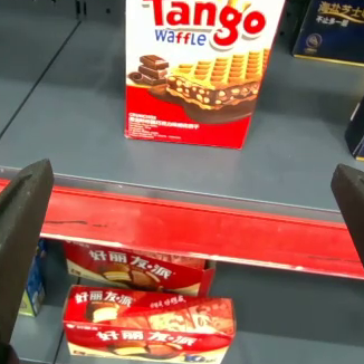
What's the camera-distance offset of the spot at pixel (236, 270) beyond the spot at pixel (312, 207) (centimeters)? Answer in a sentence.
The depth gap between the spot at pixel (312, 207) and the farther spot at pixel (236, 270) is 40.8 centimeters.

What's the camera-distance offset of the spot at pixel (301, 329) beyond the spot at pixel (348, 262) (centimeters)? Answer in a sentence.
The depth gap between the spot at pixel (348, 262) and the farther spot at pixel (301, 329) is 35.2 centimeters.

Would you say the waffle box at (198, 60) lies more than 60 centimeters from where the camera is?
No.

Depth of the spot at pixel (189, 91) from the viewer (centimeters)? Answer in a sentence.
The z-distance from the camera to the spot at pixel (189, 91) is 26.2 centimeters.

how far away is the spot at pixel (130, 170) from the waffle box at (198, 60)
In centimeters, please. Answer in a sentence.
As the crow flies, the waffle box at (198, 60) to the spot at pixel (130, 170) is 9.1 centimeters.

